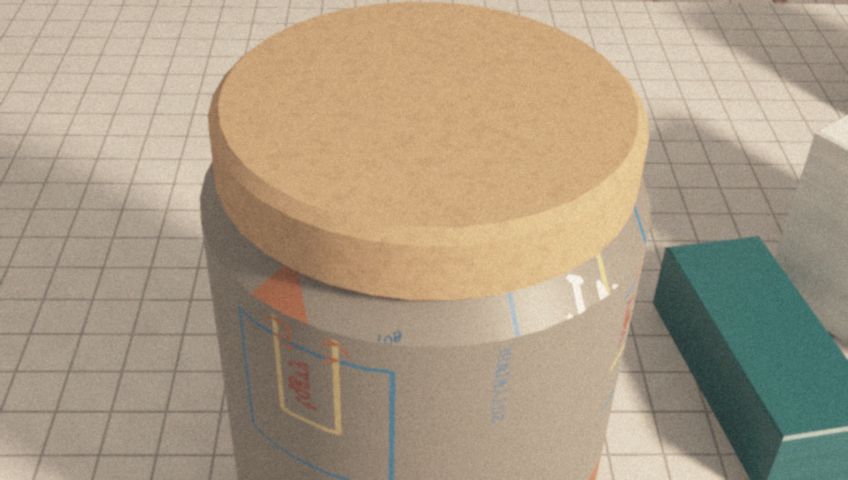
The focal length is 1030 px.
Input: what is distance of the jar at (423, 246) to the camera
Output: ~154 millimetres
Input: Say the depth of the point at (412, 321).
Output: ~163 millimetres
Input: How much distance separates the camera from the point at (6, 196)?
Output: ~351 millimetres
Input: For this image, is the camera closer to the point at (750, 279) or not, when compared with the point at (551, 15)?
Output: yep
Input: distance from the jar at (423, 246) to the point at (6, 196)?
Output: ~243 millimetres
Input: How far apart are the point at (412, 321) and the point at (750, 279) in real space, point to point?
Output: ~159 millimetres
